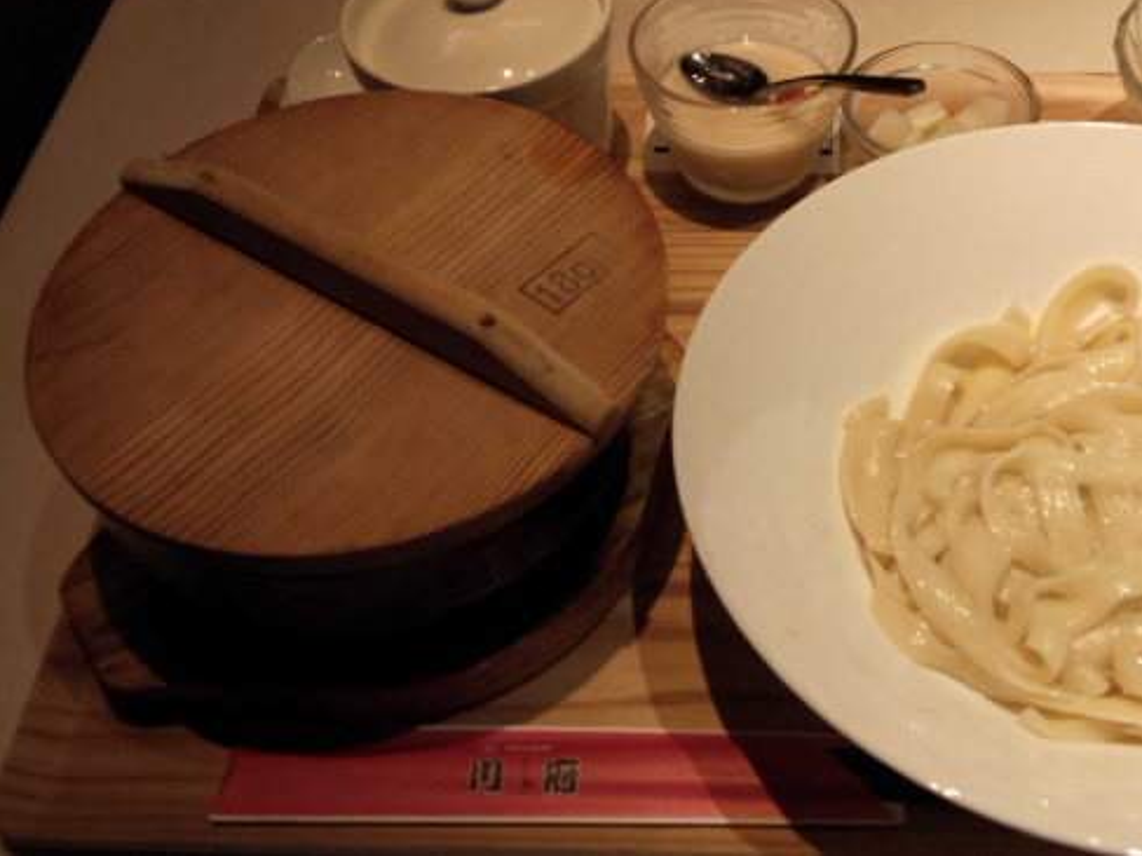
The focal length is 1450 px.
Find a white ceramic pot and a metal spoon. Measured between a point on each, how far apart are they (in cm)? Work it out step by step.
White ceramic pot: at (488, 26), depth ≈ 49.8 cm
Metal spoon: at (756, 80), depth ≈ 52.5 cm
Gap across the image ≈ 9.3 cm
Depth gap = 52.5 - 49.8 = 2.7 cm
Distance = √(gap across the image² + depth gap²) = √(9.3² + 2.7²) = 9.7 cm
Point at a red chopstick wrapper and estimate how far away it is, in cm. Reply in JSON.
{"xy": [563, 779], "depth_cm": 38.2}
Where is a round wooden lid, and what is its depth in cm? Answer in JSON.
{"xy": [317, 378], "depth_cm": 35.9}
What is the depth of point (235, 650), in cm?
39.1
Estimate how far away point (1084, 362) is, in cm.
44.1
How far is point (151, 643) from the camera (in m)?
0.392
